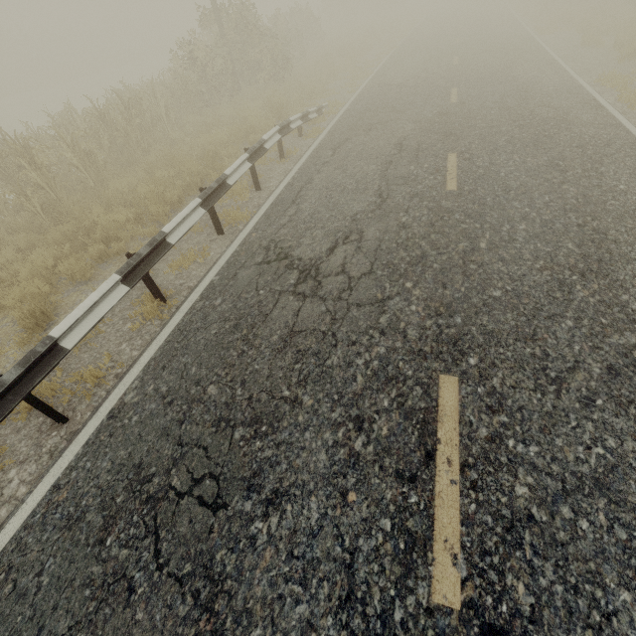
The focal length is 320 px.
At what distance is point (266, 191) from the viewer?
7.55 meters

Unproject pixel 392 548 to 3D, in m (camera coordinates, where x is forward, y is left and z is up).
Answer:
(2.27, -0.53, -1.64)

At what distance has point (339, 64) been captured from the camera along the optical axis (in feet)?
61.7

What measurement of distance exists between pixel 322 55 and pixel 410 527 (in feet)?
85.7

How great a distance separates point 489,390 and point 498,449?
1.86ft

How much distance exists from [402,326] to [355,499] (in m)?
1.91

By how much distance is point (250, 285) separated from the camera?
4770 mm

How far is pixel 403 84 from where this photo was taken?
12.2 m

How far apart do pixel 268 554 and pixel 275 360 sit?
1.82m

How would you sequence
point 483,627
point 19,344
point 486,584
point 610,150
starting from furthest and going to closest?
point 610,150 > point 19,344 > point 486,584 > point 483,627

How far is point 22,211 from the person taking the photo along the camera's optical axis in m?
8.98

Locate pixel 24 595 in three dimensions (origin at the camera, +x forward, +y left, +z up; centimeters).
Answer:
(245, 226, -214)

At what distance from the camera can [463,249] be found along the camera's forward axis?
4.53 meters

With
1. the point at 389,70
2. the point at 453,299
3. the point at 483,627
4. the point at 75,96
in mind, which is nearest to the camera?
the point at 483,627

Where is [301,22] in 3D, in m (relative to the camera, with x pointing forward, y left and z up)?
(23.78, 1.23, 22.11)

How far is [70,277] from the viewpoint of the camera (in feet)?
19.3

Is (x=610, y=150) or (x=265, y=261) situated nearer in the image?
(x=265, y=261)

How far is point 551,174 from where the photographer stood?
576cm

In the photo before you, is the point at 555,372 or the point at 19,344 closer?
the point at 555,372

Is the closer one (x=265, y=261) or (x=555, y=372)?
(x=555, y=372)

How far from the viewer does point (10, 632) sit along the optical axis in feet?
7.55
